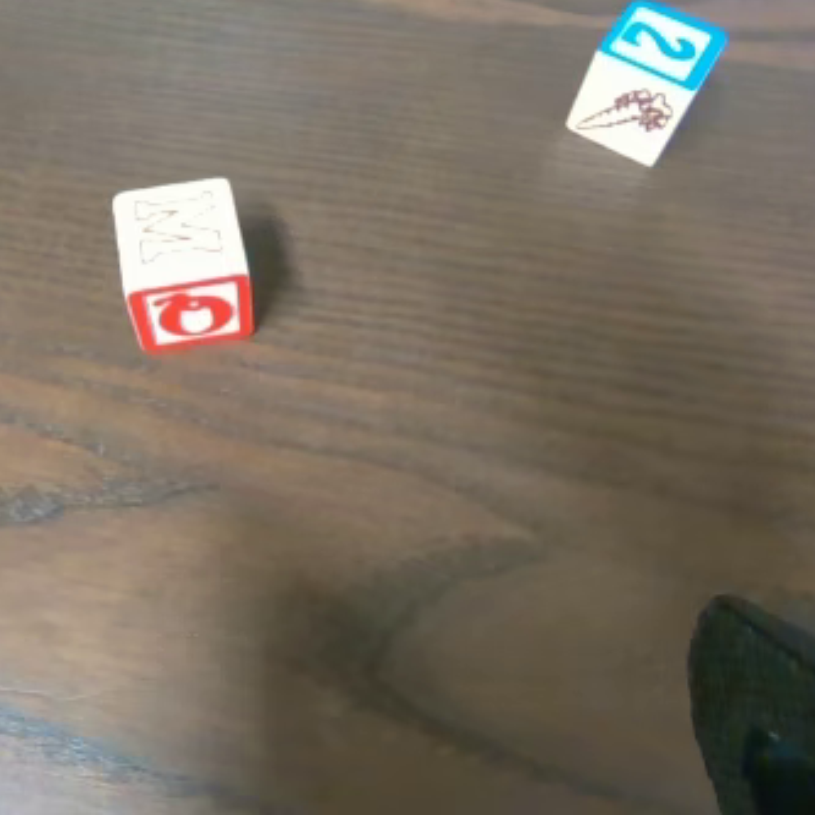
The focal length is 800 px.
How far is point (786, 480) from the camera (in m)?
0.195
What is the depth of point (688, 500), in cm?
19.3
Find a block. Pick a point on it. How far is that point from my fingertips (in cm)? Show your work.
Where the fingertips would meet: at (289, 662), depth ≈ 9.5 cm
Block: at (659, 52), depth ≈ 22.2 cm
Forward = object depth - fingertip depth = 22.2 - 9.5 = 12.7 cm
Right of the fingertips ≈ 10.4 cm
Down from the fingertips ≈ -12.5 cm
Distance = √(forward² + right² + down²) = √(12.7² + 10.4² + (-12.5)²) = 20.6 cm
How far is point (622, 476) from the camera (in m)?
0.196
